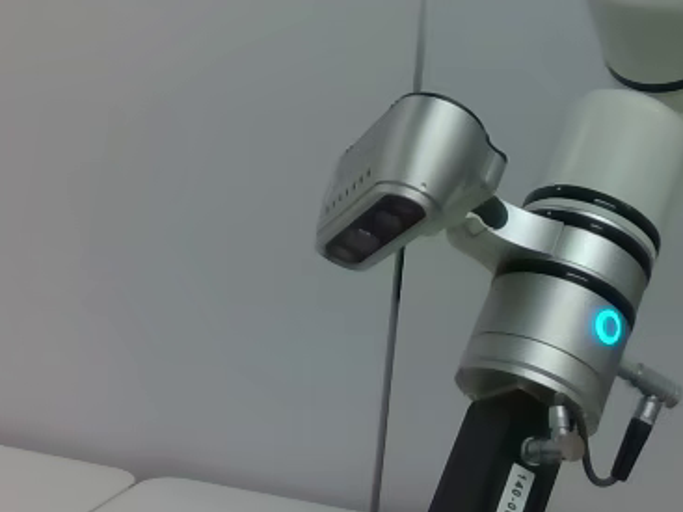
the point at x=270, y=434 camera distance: 88.7 cm
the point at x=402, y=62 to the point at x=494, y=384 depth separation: 34.0 cm
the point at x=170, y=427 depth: 90.8 cm
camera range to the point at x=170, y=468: 91.0 cm
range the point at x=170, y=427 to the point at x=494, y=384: 47.2 cm
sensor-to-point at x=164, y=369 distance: 90.5 cm
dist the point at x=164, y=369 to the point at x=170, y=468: 7.9 cm
